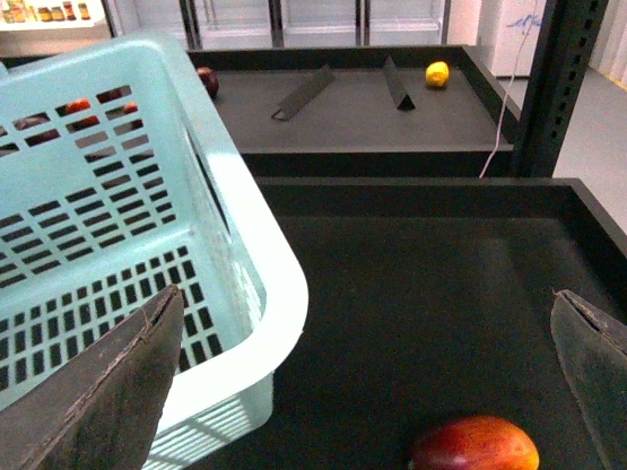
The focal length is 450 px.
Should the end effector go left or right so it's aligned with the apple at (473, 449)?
right
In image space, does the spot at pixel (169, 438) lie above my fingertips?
no
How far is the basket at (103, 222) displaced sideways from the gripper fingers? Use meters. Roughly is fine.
left: 0.21 meters
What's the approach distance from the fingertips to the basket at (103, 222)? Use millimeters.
approximately 258 millimeters
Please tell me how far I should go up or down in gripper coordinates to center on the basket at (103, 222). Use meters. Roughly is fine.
down: 0.14 meters
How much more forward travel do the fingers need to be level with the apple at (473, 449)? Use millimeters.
approximately 165 millimeters
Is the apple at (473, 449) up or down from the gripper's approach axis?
down
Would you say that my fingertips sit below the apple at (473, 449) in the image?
no
